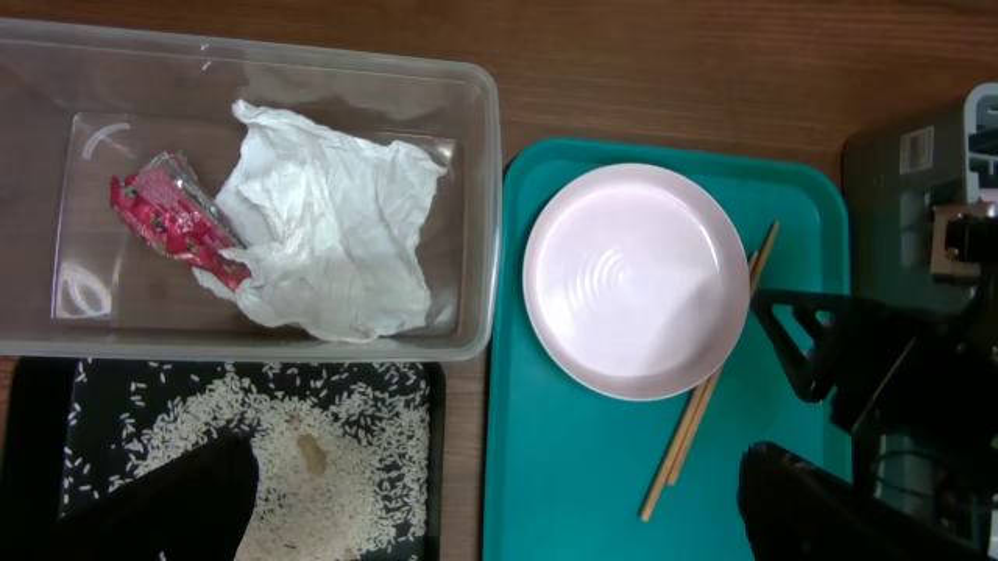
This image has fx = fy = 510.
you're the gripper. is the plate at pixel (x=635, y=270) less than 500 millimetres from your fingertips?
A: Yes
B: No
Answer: A
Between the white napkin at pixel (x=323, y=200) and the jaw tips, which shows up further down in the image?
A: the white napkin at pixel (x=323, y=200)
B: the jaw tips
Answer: B
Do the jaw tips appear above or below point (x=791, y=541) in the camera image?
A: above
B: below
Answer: A
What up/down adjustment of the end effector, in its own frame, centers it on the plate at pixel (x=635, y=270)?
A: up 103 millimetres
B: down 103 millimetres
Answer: B
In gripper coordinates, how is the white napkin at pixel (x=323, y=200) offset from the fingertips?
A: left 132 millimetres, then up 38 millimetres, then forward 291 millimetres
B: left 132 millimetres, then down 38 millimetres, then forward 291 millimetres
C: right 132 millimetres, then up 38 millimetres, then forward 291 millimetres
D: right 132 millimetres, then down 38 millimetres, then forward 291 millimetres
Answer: B
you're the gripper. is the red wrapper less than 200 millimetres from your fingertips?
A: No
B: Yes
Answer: A
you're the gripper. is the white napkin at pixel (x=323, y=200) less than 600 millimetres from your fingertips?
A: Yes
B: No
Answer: A
